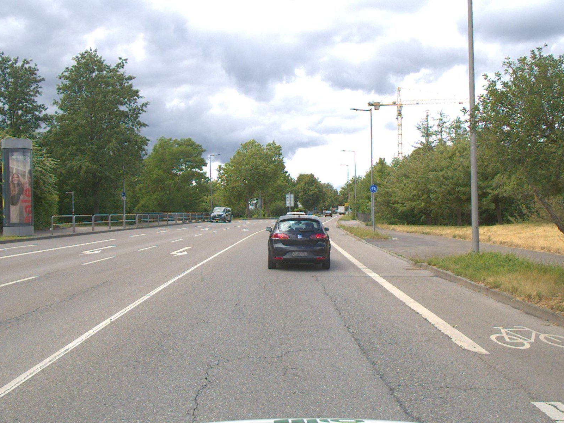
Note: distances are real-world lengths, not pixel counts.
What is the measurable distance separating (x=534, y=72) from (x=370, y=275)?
6785 mm

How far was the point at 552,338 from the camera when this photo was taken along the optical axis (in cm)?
705

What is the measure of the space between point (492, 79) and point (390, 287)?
4.57 m

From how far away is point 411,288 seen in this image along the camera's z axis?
38.3 ft

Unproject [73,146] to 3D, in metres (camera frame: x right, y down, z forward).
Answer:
(-19.84, -5.85, 54.33)

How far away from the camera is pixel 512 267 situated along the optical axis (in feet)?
38.9

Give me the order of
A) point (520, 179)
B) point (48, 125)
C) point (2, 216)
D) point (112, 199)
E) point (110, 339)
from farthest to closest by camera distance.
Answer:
point (112, 199)
point (48, 125)
point (2, 216)
point (520, 179)
point (110, 339)

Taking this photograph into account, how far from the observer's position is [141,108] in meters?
56.7

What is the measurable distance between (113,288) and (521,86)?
836cm

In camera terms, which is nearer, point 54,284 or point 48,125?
point 54,284

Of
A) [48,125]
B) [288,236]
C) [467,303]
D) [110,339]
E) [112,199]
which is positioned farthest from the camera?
[112,199]

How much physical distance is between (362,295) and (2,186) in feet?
79.0

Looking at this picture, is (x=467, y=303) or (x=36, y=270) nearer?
(x=467, y=303)

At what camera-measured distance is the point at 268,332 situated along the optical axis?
7.37m

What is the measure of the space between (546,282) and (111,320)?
706 centimetres

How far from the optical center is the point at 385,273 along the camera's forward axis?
14711 millimetres

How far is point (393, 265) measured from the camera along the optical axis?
16.8 metres

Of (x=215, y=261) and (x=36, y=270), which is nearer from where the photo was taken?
(x=36, y=270)

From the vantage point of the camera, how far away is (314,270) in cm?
1537

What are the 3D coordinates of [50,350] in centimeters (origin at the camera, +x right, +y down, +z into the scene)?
(-257, 147, 637)

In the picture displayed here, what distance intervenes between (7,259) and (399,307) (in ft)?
46.4

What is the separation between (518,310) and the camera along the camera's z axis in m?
9.14

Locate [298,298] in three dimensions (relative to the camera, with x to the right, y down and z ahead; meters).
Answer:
(0.30, 1.50, 10.39)
